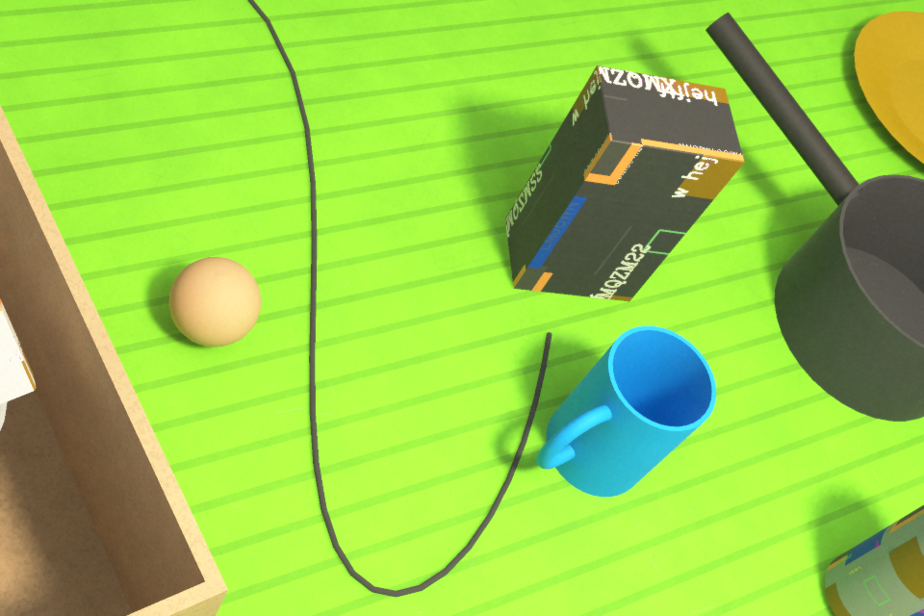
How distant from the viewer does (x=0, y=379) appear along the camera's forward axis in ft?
1.735

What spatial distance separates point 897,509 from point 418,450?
368mm

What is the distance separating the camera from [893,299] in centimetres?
97.0

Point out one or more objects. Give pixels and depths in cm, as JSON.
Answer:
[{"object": "ball", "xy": [215, 301], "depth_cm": 70.8}]

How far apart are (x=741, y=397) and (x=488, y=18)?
15.22 inches

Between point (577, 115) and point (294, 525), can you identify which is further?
point (577, 115)

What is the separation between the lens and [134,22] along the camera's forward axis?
34.31 inches

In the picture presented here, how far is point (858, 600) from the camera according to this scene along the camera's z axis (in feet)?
2.514

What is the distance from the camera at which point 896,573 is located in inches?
28.82

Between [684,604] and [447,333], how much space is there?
0.241m

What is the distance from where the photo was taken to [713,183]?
76.2 cm

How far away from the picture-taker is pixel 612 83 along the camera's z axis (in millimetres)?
744

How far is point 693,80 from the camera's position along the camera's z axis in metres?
1.042

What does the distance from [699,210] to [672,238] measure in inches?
1.34

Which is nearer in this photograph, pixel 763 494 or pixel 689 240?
pixel 763 494

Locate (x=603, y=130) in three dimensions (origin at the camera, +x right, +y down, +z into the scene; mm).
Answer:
(88, -111, 728)

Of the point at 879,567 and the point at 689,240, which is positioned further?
the point at 689,240

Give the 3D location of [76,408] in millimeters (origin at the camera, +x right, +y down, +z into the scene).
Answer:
(-202, 53, 613)
